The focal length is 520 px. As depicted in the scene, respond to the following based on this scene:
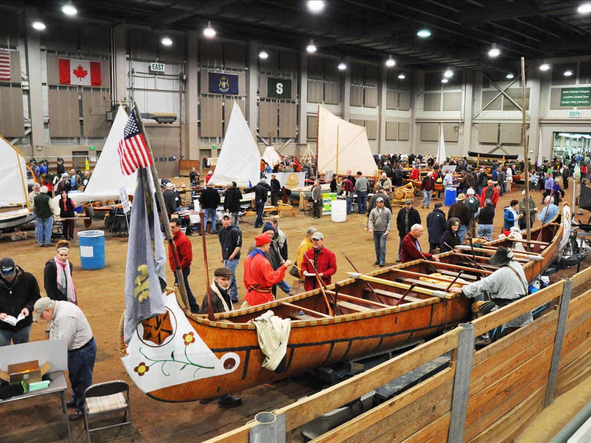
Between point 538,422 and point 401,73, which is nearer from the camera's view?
point 538,422

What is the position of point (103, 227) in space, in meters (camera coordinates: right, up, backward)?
(-6.67, -0.21, -18.14)

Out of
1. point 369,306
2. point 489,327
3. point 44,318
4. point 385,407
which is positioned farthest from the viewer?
point 369,306

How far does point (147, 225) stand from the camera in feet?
16.4

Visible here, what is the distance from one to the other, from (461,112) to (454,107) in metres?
0.95

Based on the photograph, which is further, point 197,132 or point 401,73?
point 401,73

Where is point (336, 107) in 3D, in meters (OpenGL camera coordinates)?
(3.41, 9.56, -43.41)

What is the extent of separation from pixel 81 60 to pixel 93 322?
83.6 ft

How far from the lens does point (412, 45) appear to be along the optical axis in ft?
112

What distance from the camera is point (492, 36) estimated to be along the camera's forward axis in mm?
35008

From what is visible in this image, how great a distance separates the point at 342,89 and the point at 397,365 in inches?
1630

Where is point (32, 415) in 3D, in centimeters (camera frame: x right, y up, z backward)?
(-315, -231, -626)

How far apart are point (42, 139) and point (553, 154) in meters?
38.5

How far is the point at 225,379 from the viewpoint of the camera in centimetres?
550

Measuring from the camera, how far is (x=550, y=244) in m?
10.3

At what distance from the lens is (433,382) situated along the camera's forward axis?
13.8ft

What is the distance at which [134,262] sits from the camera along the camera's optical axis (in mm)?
4971

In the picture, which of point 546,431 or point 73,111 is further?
point 73,111

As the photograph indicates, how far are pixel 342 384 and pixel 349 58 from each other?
42.6m

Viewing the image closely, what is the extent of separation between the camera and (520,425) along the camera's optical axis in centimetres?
596

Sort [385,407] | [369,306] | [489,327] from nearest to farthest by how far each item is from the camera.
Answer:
[385,407] → [489,327] → [369,306]

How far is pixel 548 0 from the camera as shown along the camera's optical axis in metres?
22.6

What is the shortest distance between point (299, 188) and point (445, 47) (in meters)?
21.7
